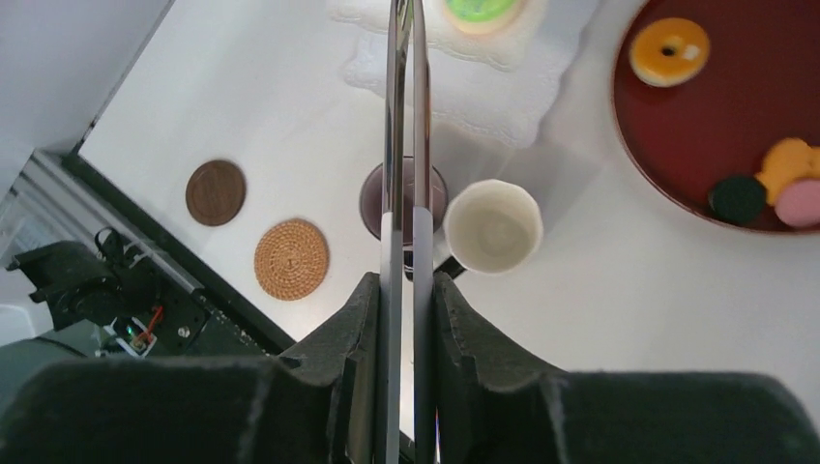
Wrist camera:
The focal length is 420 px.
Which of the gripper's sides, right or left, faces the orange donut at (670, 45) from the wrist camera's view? Right.
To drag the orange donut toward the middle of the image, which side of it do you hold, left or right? Left.
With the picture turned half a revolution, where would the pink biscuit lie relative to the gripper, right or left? Left.
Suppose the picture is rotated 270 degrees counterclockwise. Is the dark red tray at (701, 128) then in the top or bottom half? Bottom.
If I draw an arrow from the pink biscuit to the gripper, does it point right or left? Left.
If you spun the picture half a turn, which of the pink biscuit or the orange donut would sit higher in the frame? The pink biscuit.
